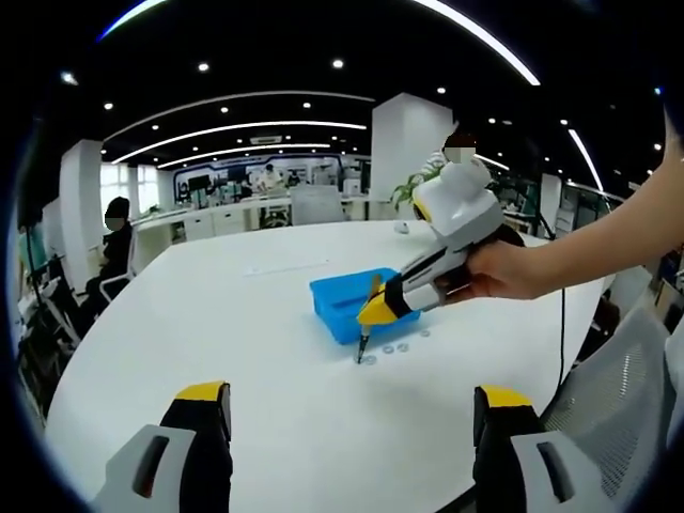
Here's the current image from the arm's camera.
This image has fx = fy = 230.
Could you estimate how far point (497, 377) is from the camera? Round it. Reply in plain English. The camera sees point (497, 377) at a depth of 24 centimetres.
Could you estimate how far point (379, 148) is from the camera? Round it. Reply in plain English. The camera sees point (379, 148) at a depth of 302 centimetres.
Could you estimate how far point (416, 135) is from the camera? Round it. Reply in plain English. The camera sees point (416, 135) at a depth of 249 centimetres.
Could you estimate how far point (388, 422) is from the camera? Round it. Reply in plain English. The camera sees point (388, 422) at a depth of 20 centimetres.
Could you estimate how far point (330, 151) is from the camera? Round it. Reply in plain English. The camera sees point (330, 151) at a depth of 457 centimetres.
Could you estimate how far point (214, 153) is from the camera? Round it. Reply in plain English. The camera sees point (214, 153) at a depth of 386 centimetres.
